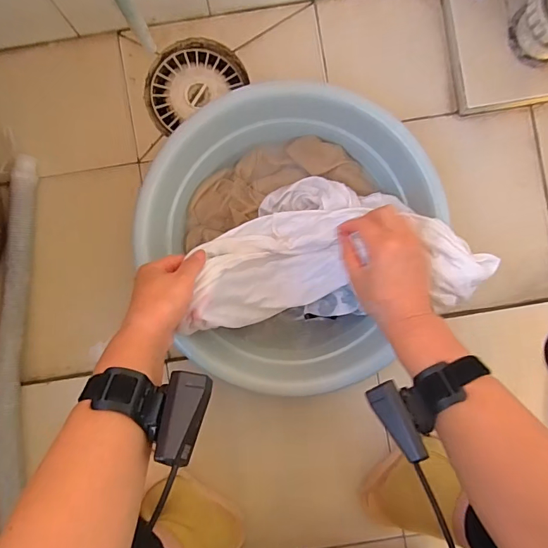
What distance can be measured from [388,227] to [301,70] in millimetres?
360

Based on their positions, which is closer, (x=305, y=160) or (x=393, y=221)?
(x=393, y=221)

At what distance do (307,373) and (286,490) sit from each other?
189mm

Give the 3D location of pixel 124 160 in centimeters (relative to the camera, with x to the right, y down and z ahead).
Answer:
(-22.9, -17.4, 63.7)

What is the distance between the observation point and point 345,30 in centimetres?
64.0

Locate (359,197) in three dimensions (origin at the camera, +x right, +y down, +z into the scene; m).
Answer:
(0.115, -0.103, 0.559)

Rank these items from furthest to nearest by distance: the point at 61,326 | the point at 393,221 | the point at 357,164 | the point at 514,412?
the point at 61,326 > the point at 357,164 > the point at 393,221 > the point at 514,412

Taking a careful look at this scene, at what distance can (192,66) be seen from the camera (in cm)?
64.8

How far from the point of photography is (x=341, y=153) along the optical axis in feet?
1.873

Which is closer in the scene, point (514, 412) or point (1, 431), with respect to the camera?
point (514, 412)

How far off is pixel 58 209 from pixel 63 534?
49.6cm

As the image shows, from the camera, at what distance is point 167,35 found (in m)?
0.635

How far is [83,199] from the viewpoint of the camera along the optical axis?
2.076ft

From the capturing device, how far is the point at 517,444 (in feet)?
0.978

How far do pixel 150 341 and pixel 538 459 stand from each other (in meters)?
0.305

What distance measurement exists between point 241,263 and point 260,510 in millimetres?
365

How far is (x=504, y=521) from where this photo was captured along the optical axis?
29.0cm

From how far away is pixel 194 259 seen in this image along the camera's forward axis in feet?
1.449

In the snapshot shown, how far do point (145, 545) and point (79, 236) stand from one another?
0.427 metres

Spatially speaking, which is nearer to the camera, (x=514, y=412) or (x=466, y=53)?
(x=514, y=412)

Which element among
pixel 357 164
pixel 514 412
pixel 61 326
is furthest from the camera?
pixel 61 326

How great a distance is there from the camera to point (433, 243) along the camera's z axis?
46.9 centimetres

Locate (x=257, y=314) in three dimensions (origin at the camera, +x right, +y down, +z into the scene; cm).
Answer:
(-2.0, 5.2, 52.8)
